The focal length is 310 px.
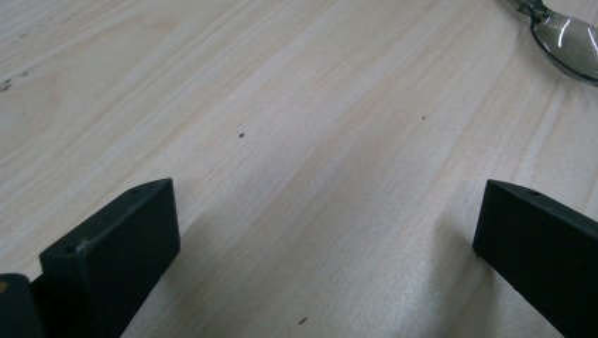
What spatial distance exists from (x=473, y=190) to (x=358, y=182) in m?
0.040

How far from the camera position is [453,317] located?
3.49 inches

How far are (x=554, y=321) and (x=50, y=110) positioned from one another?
0.174 meters

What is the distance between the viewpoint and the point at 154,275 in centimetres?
7.2

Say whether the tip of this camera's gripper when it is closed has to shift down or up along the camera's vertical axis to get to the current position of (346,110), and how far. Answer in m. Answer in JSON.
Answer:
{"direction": "up", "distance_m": 0.031}

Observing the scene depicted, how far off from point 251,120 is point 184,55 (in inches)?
1.88

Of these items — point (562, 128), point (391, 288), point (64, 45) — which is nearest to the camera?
point (391, 288)

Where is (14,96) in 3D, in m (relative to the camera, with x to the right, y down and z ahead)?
(-0.117, -0.030, 0.126)

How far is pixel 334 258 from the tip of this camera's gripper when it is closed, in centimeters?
2.7

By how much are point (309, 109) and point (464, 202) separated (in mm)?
66

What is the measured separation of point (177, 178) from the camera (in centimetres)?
10.9

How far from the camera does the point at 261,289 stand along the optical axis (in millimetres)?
92

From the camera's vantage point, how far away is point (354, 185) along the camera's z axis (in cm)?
10.7

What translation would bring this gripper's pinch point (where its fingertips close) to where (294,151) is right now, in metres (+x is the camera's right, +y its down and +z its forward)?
(-0.011, -0.014, 0.000)

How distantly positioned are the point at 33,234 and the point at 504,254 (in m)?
0.141

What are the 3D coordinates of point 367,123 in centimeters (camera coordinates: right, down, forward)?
(2.7, -1.8, 11.9)

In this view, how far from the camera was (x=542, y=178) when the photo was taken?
10.8 centimetres

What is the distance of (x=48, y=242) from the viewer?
0.099 meters

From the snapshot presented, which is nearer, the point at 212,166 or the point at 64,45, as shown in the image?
the point at 212,166

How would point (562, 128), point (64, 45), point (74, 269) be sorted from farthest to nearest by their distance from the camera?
point (64, 45), point (562, 128), point (74, 269)

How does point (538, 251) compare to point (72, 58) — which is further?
point (72, 58)

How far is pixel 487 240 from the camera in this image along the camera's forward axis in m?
0.083

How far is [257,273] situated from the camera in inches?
3.72

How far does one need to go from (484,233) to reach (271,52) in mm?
107

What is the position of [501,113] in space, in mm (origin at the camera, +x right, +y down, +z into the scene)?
(80, -22, 121)

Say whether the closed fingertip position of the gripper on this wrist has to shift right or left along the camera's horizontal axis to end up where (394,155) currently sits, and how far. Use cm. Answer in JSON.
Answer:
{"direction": "right", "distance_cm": 2.5}

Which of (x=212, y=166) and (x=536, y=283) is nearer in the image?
(x=536, y=283)
